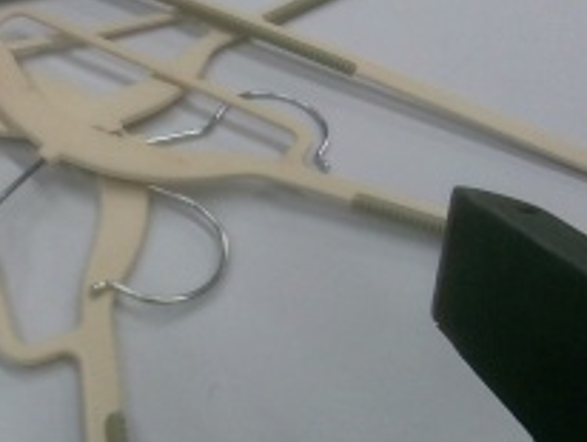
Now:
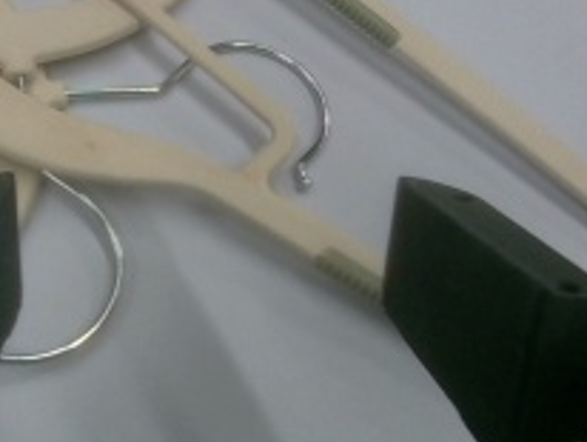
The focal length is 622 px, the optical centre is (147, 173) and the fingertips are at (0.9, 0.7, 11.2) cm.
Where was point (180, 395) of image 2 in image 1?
[288, 309]
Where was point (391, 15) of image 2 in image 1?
[346, 54]
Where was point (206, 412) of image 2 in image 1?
[309, 311]
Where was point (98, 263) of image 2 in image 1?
[203, 236]
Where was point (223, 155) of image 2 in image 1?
[266, 156]
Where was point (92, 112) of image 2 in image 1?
[168, 149]
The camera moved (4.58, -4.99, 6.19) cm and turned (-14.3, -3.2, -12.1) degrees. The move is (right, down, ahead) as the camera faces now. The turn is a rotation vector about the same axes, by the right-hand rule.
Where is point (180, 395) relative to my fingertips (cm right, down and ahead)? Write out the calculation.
Match in image 1: (288, 309)
Lens distortion: small
Corrected for the turn = (288, 309) rotated by (14.3, 3.2, 12.1) degrees = (305, 183)
Shift in y = 183 - 395 = -212 px
Pixels from centre = 183 - 173 = 10 px
Depth = (focal length * move down - pixels from centre * move ahead) / shift = (622 * (-4.99) - 10 * 6.19) / (-212) = (-3103.78 - 61.9) / (-212) = -3165.68 / (-212) = 14.9 cm
Right of the camera = (x - centre x) * depth / focal length = (180 - 147) * 14.9 / 622 = 0.8 cm
Down from the camera = (y - centre y) * depth / focal length = (395 - 173) * 14.9 / 622 = 5.3 cm
Offset = (right, down, depth) - fingertips = (0.8, 5.3, 14.9) - (0.9, 0.7, 11.2) = (-0.1, 4.6, 3.7) cm
Between the fingers? no
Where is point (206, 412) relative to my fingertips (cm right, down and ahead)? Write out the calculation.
Match in image 1: (309, 311)
Lens distortion: small
Corrected for the turn = (309, 311) rotated by (14.3, 3.2, 12.1) degrees = (325, 189)
Shift in y = 189 - 412 = -223 px
Pixels from centre = 189 - 173 = 16 px
Depth = (focal length * move down - pixels from centre * move ahead) / shift = (622 * (-4.99) - 16 * 6.19) / (-223) = (-3103.78 - 99.04) / (-223) = -3202.82 / (-223) = 14.4 cm
Right of the camera = (x - centre x) * depth / focal length = (206 - 147) * 14.4 / 622 = 1.4 cm
Down from the camera = (y - centre y) * depth / focal length = (412 - 173) * 14.4 / 622 = 5.5 cm
Offset = (right, down, depth) - fingertips = (1.4, 5.5, 14.4) - (0.9, 0.7, 11.2) = (0.5, 4.8, 3.2) cm
Between the fingers? no
